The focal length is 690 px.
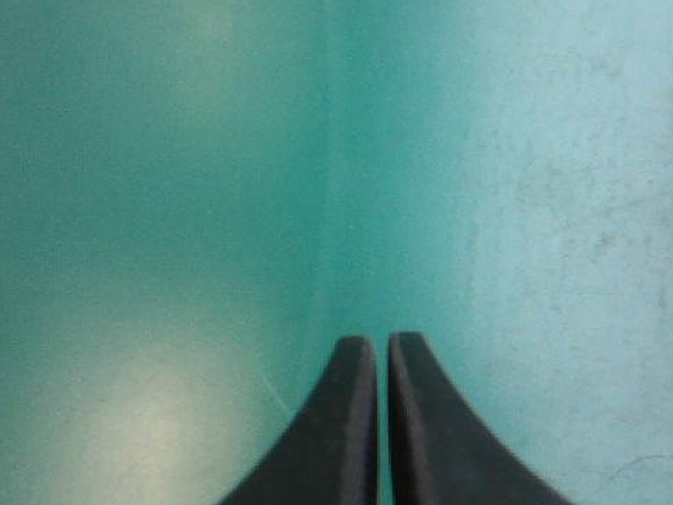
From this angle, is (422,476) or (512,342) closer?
(422,476)

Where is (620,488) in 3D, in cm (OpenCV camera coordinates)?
(11.6, 9.6, 28.7)

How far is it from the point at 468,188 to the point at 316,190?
71 millimetres

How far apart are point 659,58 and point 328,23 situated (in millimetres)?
155

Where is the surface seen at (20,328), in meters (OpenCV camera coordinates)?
(-0.146, 0.035, 0.336)

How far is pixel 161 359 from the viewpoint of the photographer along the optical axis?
0.323m

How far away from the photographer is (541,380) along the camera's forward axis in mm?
296

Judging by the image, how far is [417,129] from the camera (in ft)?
1.047

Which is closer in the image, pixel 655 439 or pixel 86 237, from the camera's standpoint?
pixel 655 439

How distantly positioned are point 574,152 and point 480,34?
7.2 cm

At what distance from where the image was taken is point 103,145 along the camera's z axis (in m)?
0.344

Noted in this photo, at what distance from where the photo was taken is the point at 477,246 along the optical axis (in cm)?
30.8

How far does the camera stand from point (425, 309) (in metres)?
0.308

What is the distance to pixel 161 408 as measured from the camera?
0.320m

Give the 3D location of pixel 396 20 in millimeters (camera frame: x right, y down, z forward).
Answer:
(29, -112, 328)

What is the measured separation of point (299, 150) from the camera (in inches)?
12.88

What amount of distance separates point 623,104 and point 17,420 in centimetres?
30.7

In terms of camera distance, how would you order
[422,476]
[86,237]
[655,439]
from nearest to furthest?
[422,476] → [655,439] → [86,237]

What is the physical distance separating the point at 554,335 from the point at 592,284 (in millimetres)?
28

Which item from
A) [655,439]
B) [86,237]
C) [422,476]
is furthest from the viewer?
[86,237]

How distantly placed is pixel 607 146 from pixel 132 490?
0.845 ft

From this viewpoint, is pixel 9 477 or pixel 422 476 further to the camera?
pixel 9 477

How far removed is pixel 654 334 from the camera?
0.957 feet
